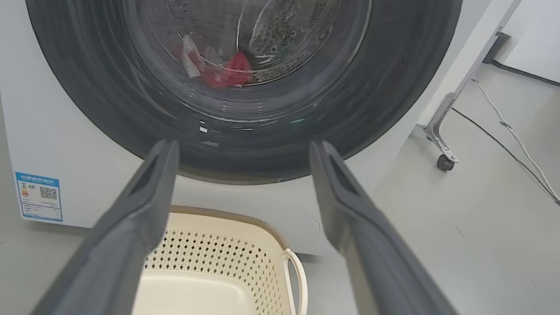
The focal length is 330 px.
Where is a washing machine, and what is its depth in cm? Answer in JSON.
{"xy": [239, 1], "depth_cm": 45.1}
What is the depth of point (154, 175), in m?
0.087
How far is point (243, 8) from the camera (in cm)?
45.8
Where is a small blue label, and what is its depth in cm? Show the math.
Pixel: (37, 187)
Endpoints: (18, 198), (60, 194)
Size in pixels = √((60 - 18)² + (198 - 194)²) = 42 px
Actual size ≈ 6.9 cm
Depth = focal length · actual size / size in pixels = 330 · 6.9 / 42 = 54.2 cm
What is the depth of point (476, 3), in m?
0.391
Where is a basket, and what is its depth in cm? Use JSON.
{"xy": [214, 299], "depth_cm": 55.6}
